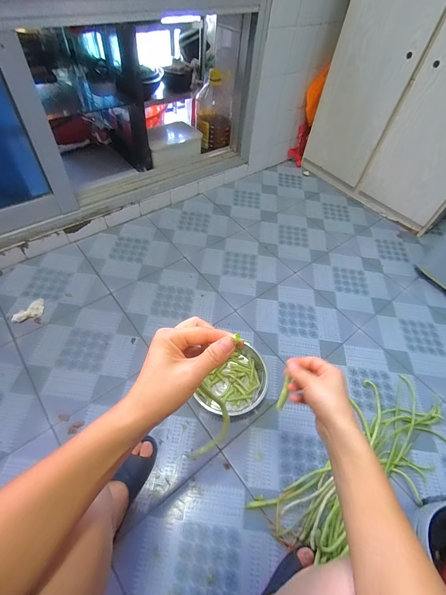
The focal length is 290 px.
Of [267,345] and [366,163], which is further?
[366,163]

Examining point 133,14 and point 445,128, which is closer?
point 133,14

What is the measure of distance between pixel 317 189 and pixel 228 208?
0.463m

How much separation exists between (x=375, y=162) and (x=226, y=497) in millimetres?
1316

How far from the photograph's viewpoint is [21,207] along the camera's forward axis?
896mm

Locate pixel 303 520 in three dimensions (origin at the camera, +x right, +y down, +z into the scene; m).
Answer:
(0.175, 0.485, 0.627)

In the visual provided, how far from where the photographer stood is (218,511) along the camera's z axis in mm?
636

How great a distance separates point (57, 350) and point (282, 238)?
87.4cm

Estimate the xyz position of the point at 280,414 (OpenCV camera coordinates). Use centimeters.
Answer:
(15.2, 30.9, 76.1)

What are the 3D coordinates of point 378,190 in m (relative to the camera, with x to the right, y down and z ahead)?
(0.662, -0.457, 1.229)

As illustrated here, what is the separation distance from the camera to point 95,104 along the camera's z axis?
3.956 ft

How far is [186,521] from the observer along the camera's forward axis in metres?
0.622

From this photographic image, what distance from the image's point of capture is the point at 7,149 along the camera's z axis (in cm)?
84.7

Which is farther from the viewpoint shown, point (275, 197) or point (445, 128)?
point (275, 197)

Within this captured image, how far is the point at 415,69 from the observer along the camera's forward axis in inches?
38.54

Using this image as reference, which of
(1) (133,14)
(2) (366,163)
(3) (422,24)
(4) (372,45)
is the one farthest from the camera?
(2) (366,163)

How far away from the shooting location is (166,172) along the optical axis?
3.884ft

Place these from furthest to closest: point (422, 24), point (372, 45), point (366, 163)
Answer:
point (366, 163)
point (372, 45)
point (422, 24)

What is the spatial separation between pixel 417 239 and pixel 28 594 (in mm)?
1467

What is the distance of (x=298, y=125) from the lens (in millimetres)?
1375

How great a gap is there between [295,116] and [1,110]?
3.764 ft

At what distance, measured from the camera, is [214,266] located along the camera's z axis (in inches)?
41.15

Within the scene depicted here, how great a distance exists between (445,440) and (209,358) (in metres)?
0.821
